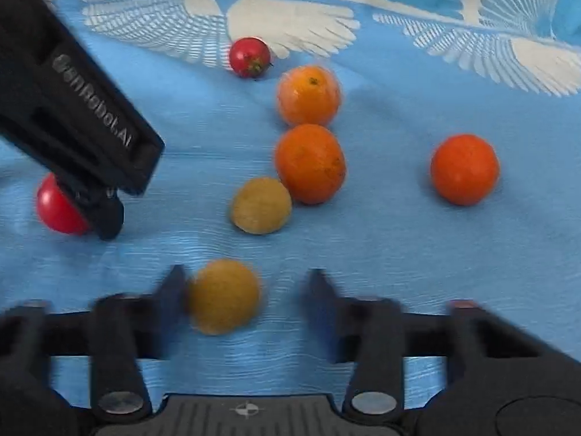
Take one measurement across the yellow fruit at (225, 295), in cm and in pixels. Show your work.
True size ≈ 2.6 cm
Endpoints: (225, 259), (225, 334)
Apparent size = 334 − 259 = 75 px
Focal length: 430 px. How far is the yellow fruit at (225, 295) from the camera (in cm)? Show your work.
Depth = focal length × true size / apparent size = 430 × 2.6 / 75 = 14.9 cm
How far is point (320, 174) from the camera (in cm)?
18.8
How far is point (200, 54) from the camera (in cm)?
31.1
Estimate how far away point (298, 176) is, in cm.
19.0
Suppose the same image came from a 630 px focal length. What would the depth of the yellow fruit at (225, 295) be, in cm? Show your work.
Depth = focal length × true size / apparent size = 630 × 2.6 / 75 = 21.8 cm
